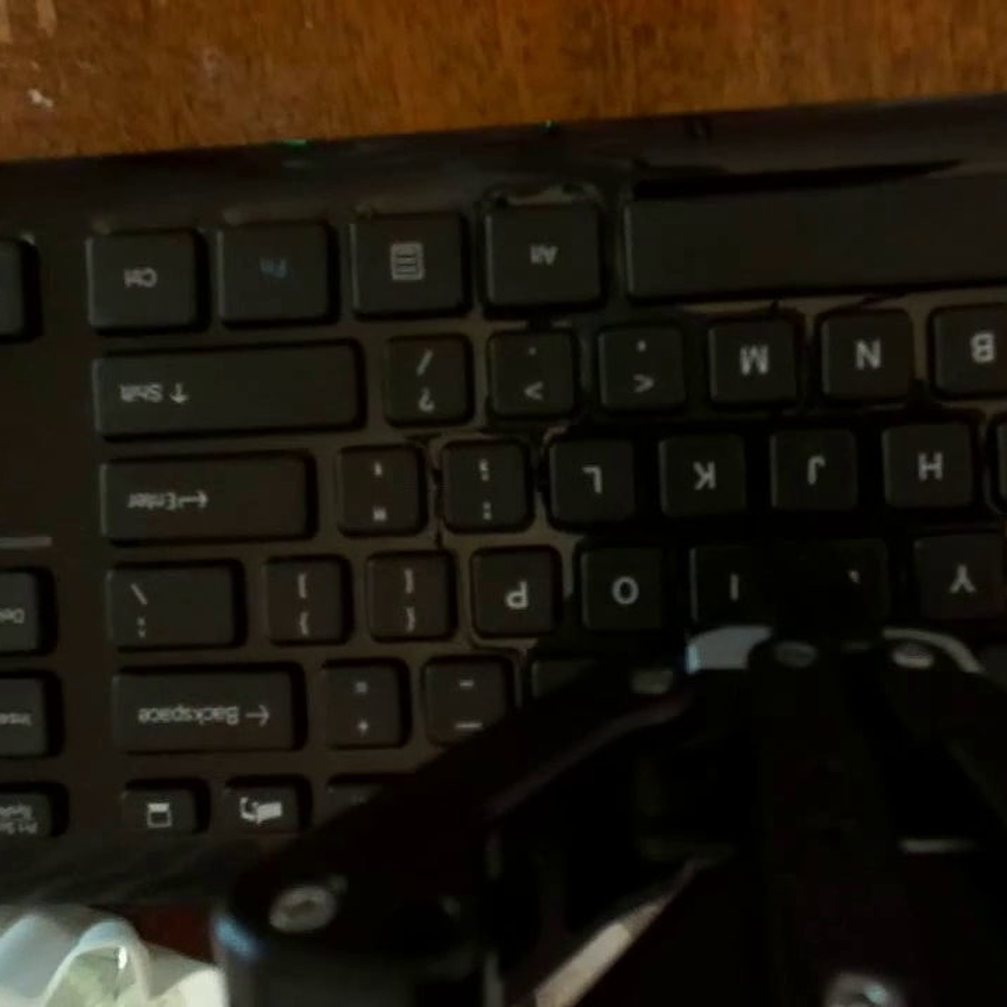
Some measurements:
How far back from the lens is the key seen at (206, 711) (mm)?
Approx. 182 millimetres.
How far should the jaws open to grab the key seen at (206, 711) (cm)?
Approx. 1.5 centimetres.
